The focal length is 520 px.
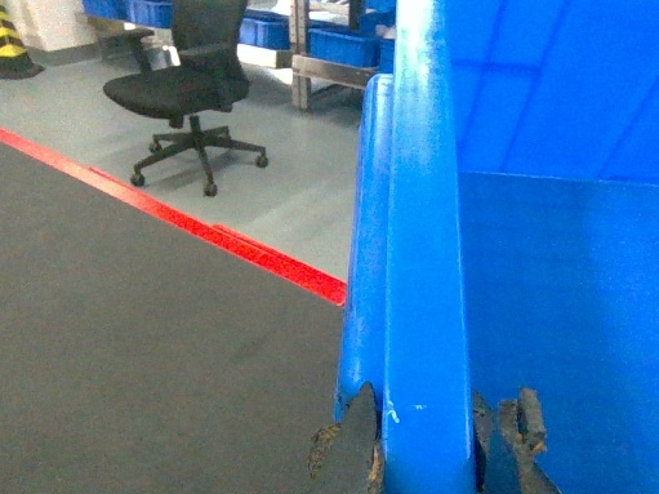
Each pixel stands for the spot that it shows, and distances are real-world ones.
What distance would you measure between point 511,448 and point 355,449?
2.4 centimetres

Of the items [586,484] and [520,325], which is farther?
[520,325]

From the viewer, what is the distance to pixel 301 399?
1.424 feet

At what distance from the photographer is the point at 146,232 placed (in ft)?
2.188

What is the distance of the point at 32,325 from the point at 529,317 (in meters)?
0.465

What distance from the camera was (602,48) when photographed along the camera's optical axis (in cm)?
24.5

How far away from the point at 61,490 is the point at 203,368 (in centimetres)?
13.8

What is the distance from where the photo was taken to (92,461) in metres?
0.389

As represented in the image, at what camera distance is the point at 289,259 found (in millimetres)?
671

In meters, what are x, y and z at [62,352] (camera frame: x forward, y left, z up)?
(0.488, 0.240, -0.096)

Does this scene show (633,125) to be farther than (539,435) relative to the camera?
Yes

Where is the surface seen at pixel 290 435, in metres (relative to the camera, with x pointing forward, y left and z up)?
(0.403, 0.030, -0.147)

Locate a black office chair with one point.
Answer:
(188, 76)

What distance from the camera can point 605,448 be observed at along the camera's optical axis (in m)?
0.231

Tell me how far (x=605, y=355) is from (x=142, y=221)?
58.4 centimetres

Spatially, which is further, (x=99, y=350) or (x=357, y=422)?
(x=99, y=350)

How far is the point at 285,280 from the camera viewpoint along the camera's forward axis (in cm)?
57.4

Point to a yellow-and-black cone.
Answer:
[1, 31]

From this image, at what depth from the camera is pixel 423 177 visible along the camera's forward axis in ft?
0.376
